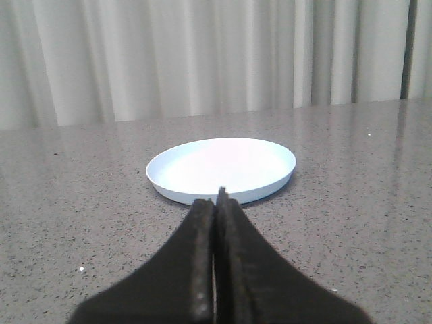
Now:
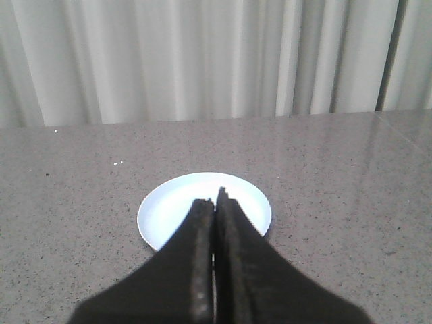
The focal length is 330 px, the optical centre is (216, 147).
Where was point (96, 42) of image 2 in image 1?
[111, 37]
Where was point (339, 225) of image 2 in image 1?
[377, 174]
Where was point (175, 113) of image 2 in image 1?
[189, 109]
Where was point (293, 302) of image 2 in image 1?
on the gripper
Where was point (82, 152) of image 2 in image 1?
[93, 141]
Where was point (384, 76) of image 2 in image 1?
[405, 64]
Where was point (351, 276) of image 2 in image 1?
[400, 211]
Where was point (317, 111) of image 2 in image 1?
[338, 101]
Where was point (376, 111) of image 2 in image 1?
[402, 98]
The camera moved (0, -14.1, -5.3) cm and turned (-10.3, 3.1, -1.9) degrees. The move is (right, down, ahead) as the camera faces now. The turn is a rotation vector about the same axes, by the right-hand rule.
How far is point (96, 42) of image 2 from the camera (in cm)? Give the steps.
Same point in image 1: (111, 37)
Lens distortion: small
Without the rotation = (111, 37) rotated by (10.3, -3.1, 1.9) degrees = (86, -41)
Parallax in y = -41 - 42 = -83 px
Pixels from centre = -41 - 147 = -188 px
Depth = (focal length · move down - pixels from centre · move ahead) / parallax = (330 · (-14.1) - (-188) · (-5.3)) / (-83) = (-4653 - 996.4) / (-83) = -5649.4 / (-83) = 68.1 cm
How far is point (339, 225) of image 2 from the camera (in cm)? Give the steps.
Same point in image 1: (377, 174)
Lens distortion: small
Without the rotation = (377, 174) rotated by (10.3, -3.1, 1.9) degrees = (355, 119)
Parallax in y = 119 - 225 = -106 px
Pixels from centre = 119 - 147 = -28 px
Depth = (focal length · move down - pixels from centre · move ahead) / parallax = (330 · (-14.1) - (-28) · (-5.3)) / (-106) = (-4653 - 148.4) / (-106) = -4801.4 / (-106) = 45.3 cm
